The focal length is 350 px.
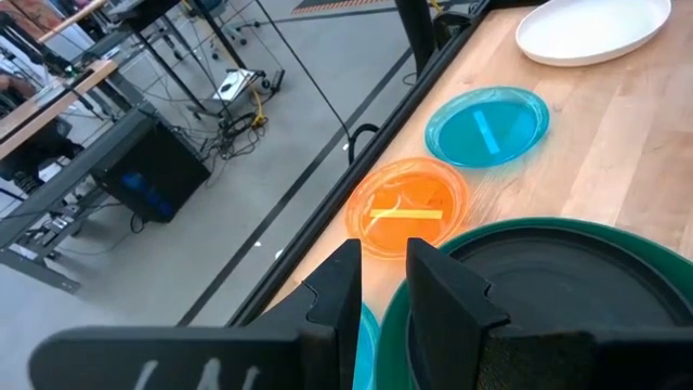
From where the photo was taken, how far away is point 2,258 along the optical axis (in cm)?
207.4

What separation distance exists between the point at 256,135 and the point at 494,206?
2450 mm

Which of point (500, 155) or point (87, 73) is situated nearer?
point (500, 155)

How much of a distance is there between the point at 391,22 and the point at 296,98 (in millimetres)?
1085

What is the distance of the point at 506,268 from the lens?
0.327 meters

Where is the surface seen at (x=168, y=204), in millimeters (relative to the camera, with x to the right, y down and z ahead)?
(-1213, 39, 2339)

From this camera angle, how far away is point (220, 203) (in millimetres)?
2271

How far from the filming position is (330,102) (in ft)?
8.285

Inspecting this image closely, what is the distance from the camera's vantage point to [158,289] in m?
1.976

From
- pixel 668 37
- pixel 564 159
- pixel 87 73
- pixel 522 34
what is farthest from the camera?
pixel 87 73

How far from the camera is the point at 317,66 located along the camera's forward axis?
2.975 meters

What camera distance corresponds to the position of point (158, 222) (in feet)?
7.905

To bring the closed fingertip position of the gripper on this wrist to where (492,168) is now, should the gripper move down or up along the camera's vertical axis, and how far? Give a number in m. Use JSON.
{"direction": "up", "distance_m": 0.057}

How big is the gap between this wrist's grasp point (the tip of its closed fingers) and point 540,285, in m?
0.260

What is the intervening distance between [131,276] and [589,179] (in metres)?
2.459

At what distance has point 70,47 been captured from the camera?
3444 millimetres

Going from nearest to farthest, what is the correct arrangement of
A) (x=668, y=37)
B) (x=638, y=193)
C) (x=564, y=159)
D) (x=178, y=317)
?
(x=638, y=193)
(x=564, y=159)
(x=668, y=37)
(x=178, y=317)

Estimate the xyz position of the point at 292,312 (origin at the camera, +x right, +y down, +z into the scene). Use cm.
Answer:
(-1.0, 2.0, 6.2)

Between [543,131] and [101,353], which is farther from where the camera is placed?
[543,131]

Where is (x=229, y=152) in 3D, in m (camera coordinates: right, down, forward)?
(-0.909, -0.349, 2.643)

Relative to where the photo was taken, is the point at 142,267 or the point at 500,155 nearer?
the point at 500,155

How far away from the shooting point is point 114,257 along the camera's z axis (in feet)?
7.784

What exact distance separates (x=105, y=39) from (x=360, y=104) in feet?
8.307

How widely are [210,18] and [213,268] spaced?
197.7cm

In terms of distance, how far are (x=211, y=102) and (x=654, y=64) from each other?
3.073 metres

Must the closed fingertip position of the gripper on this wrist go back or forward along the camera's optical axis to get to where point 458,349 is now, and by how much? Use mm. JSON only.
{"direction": "back", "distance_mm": 42}

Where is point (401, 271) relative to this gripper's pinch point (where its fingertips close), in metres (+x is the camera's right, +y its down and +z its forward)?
(0.049, 0.064, 0.291)
